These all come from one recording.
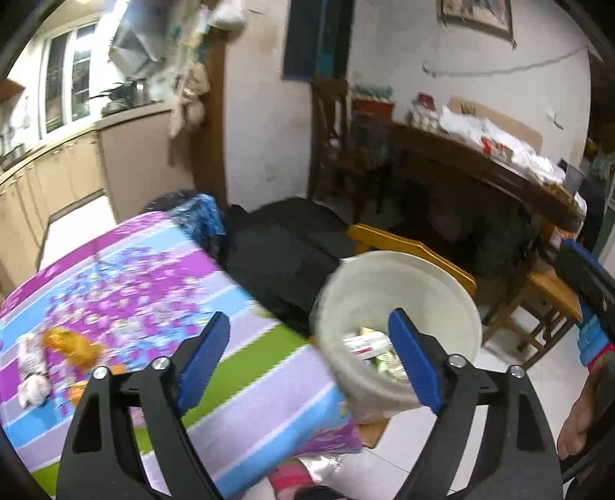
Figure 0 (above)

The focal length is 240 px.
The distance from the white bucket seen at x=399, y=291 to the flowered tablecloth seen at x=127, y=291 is 0.477 metres.
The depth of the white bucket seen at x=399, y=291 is 0.417 metres.
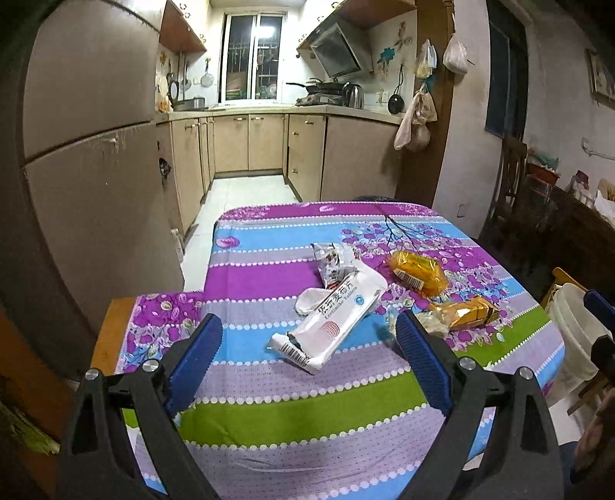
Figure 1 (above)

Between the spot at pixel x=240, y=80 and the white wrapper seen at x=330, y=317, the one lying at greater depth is the spot at pixel x=240, y=80.
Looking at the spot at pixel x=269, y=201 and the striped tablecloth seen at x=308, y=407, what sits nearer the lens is the striped tablecloth seen at x=308, y=407.
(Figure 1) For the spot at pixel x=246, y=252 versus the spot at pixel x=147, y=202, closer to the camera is the spot at pixel x=246, y=252.
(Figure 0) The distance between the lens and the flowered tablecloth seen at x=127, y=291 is 0.286 metres.
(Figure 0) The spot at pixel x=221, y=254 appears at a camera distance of 1.035 metres.
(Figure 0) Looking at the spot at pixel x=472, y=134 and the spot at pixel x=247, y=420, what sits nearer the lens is the spot at pixel x=247, y=420.
